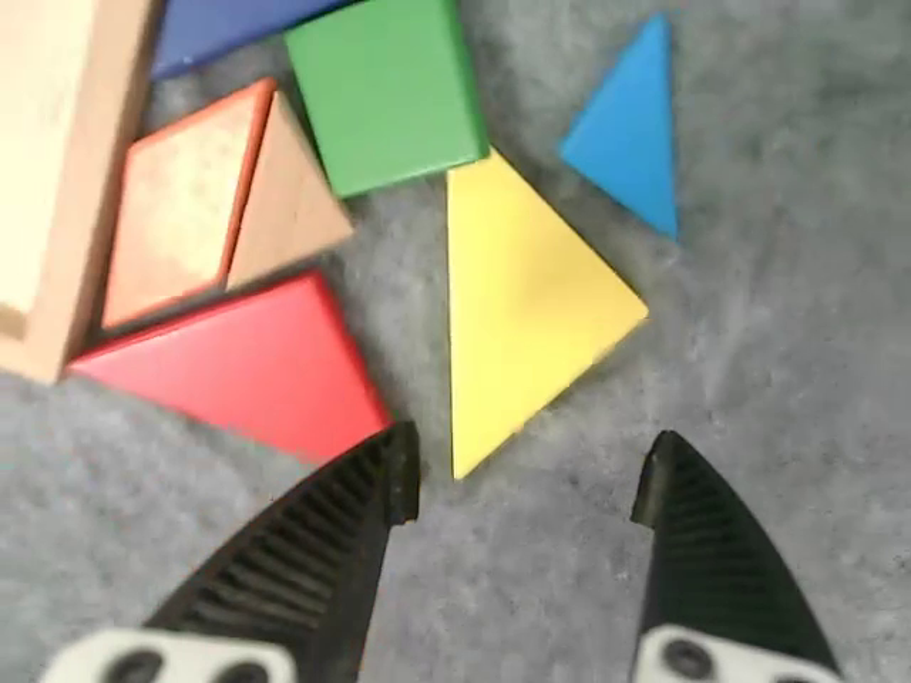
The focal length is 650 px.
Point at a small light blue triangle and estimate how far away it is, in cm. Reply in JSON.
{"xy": [634, 128], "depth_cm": 14.1}
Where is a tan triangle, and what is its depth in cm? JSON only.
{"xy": [292, 199], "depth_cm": 14.8}
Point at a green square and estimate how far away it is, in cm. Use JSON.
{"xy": [387, 93], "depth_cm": 13.6}
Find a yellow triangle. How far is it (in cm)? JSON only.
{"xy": [520, 305], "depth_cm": 16.0}
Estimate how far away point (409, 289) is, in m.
0.17
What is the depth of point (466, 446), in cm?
17.5
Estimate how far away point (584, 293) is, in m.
0.16
